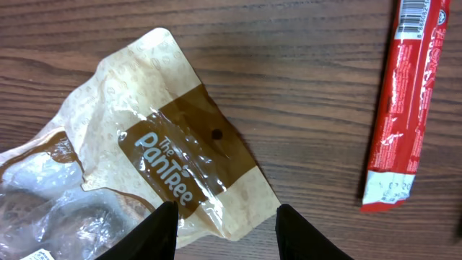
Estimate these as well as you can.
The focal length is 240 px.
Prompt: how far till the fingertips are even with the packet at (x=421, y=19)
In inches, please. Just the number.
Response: 2.8

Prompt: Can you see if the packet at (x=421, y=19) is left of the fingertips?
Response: Nope.

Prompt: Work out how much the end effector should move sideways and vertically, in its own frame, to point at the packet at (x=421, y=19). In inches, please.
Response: 4.2 right and 2.9 up

